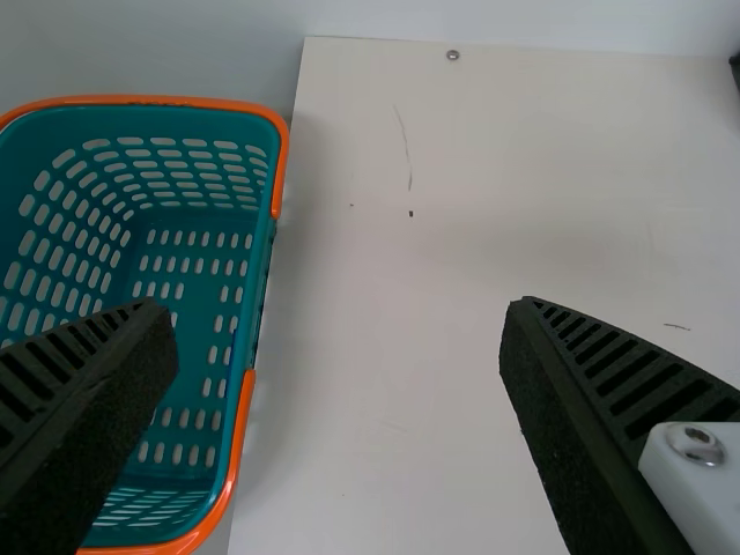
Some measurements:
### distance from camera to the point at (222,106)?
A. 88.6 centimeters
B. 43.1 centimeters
B

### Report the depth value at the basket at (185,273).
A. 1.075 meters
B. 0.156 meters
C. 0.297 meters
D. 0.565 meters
D

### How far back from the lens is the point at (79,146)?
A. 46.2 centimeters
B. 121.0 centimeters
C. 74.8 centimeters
A

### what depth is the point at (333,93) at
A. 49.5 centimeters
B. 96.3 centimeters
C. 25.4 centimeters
A

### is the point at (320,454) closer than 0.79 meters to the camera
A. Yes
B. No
A

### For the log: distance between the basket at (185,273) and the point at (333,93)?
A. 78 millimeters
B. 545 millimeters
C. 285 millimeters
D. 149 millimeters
C

